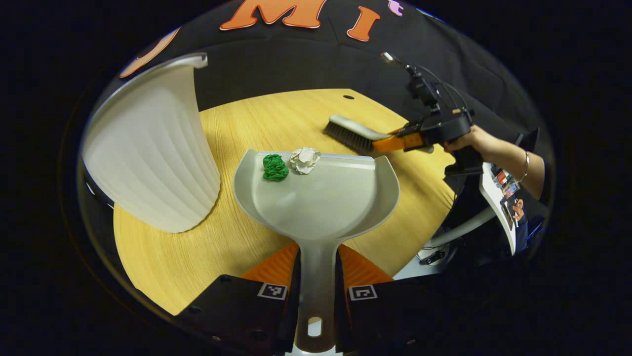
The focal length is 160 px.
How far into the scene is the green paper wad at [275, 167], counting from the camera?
The camera is 0.18 metres from the green paper wad at [275, 167].
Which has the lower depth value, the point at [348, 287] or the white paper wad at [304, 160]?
The point at [348, 287] is the nearer one.
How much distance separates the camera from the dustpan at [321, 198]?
Estimated at 0.17 metres.
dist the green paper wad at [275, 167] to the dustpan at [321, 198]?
roughly 0.06 metres
